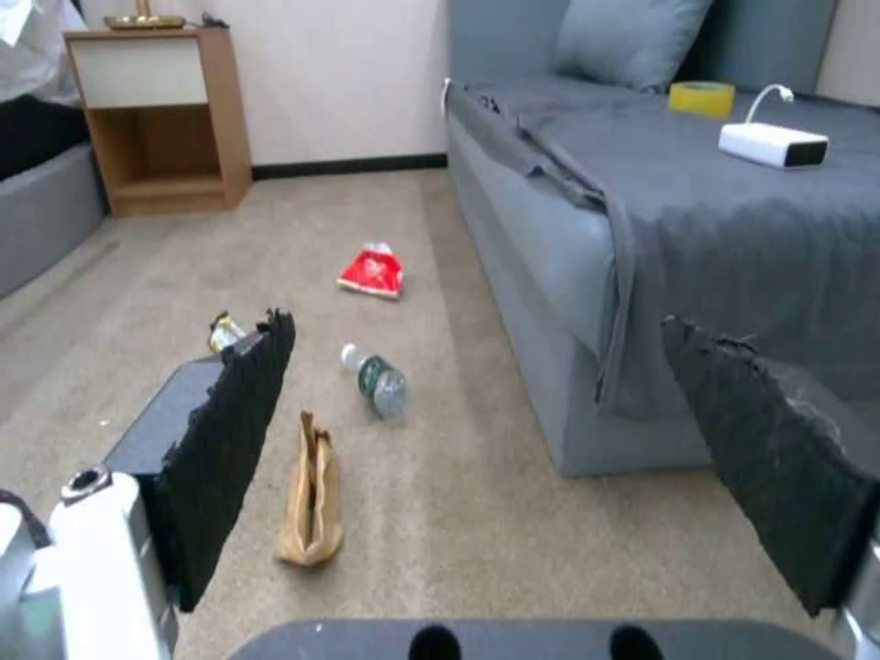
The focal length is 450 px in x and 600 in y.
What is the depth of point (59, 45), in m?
1.321
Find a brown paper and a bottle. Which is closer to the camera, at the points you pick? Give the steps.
Brown paper: at (310, 539), depth ~ 53.6 cm
Bottle: at (380, 381), depth ~ 71.4 cm
Depths: 53.6 < 71.4
Closer to the camera: brown paper
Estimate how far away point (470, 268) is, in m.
1.176
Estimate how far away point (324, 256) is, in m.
1.238
